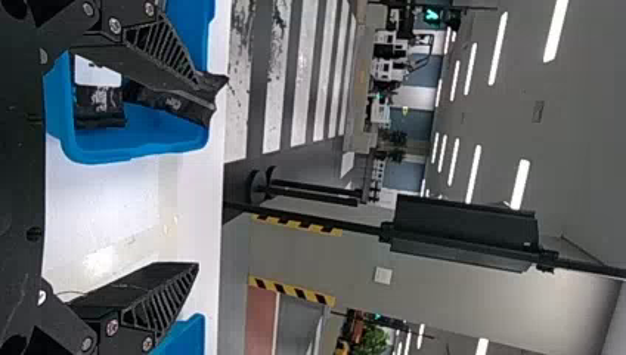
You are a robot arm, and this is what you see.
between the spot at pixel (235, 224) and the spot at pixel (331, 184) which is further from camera the spot at pixel (331, 184)
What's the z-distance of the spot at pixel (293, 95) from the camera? ~3.31 m
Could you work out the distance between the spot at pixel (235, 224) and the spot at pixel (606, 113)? ~3.09 m
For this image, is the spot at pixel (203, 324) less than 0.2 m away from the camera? no
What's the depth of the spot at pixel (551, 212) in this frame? ~3.14 m
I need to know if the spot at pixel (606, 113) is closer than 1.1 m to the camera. no
